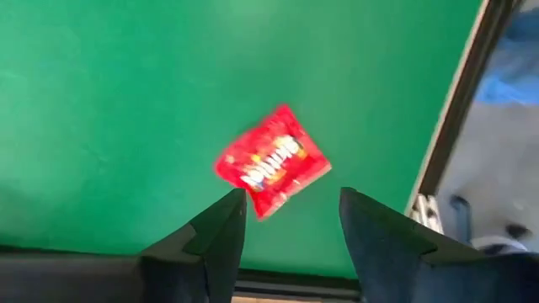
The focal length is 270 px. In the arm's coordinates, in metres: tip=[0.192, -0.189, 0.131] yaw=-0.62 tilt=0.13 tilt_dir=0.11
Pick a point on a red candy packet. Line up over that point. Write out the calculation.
Red candy packet: at (272, 162)
Spot straight below the gripper: (268, 137)
Error right in the picture ≈ 0.004 m
Error up in the picture ≈ -0.023 m
Picture right, in the arm's axes = (cos(yaw), sin(yaw)) = (cos(-0.62), sin(-0.62)) = (0.814, -0.581)
Picture up, in the arm's axes = (-sin(yaw), cos(yaw)) = (0.581, 0.814)
Move = error right * picture right + error up * picture up = 0.004 * (0.814, -0.581) + (-0.023) * (0.581, 0.814) = (-0.010, -0.021) m
Goal = tip + move = (0.192, -0.189) + (-0.010, -0.021) = (0.182, -0.210) m
Length of the move = sqrt((-0.010)^2 + (-0.021)^2) = 0.023 m
Already lined up (within 0.02 m)? 0.023 >= 0.02, so no
